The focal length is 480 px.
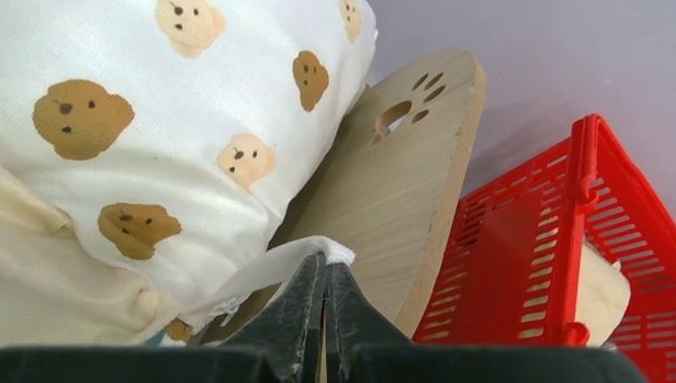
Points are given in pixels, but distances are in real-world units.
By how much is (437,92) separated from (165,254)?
0.219 metres

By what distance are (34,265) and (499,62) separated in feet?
1.754

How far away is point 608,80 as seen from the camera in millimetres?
537

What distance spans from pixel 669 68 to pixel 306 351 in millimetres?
573

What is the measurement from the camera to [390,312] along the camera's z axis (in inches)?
7.93

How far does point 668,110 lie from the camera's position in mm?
528

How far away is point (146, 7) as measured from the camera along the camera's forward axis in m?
0.235

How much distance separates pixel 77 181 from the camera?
8.36 inches

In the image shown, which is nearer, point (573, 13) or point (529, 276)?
point (529, 276)

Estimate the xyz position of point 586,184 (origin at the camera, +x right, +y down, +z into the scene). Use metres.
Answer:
(0.218, -0.005, 0.418)

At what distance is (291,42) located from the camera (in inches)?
11.76

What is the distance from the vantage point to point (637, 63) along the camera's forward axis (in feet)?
1.682

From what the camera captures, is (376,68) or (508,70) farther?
(376,68)

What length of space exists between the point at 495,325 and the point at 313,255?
30.9cm

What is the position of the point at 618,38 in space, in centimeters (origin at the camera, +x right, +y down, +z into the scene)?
(29.6, -16.0, 50.7)

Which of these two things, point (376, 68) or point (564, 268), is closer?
point (564, 268)

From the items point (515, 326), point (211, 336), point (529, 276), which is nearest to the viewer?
point (211, 336)

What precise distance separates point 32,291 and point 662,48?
0.583 meters

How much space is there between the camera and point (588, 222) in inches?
23.43

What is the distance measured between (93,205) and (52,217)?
1.8 cm

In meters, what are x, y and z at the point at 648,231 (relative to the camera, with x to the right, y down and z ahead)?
(0.372, 0.048, 0.567)

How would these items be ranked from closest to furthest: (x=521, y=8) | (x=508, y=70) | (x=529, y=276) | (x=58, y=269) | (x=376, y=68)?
(x=58, y=269) → (x=529, y=276) → (x=521, y=8) → (x=508, y=70) → (x=376, y=68)

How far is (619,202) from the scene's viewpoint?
557mm
